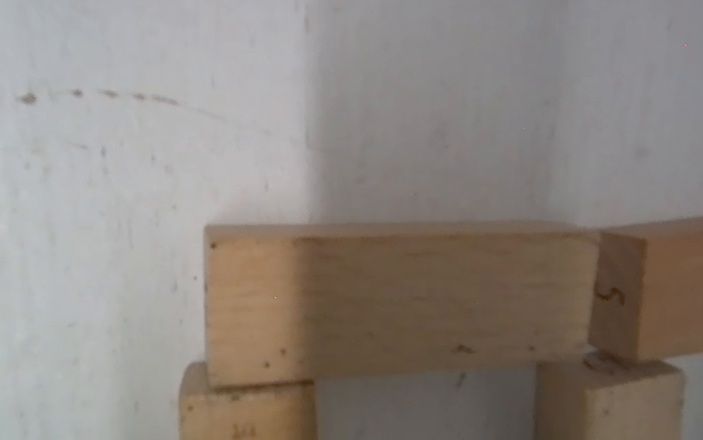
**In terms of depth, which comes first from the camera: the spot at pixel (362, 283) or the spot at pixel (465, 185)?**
The spot at pixel (362, 283).

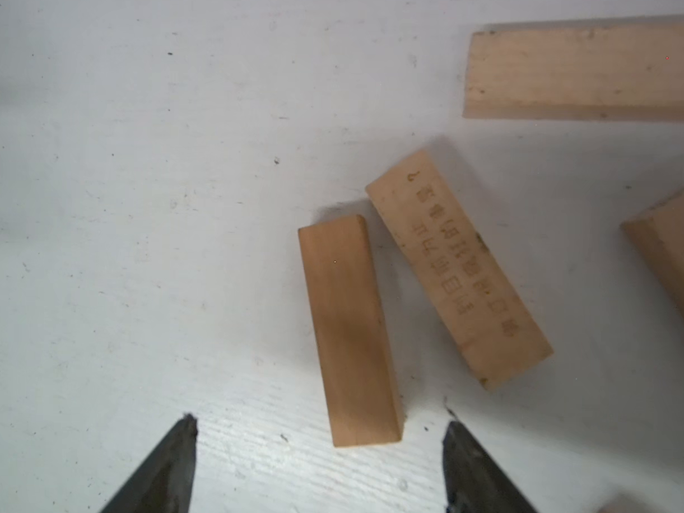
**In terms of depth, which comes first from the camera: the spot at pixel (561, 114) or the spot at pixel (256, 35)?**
The spot at pixel (561, 114).

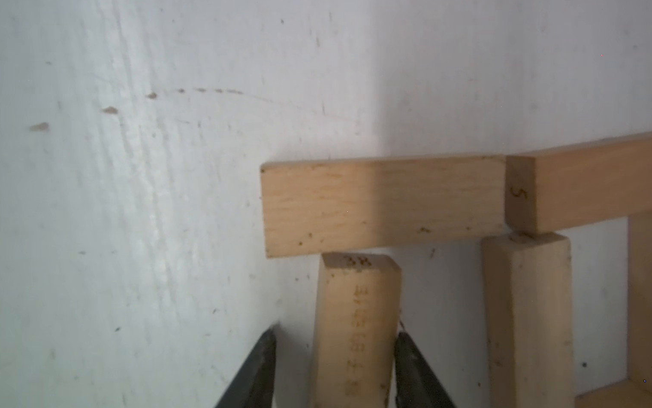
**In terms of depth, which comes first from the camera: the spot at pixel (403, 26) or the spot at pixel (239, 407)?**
The spot at pixel (239, 407).

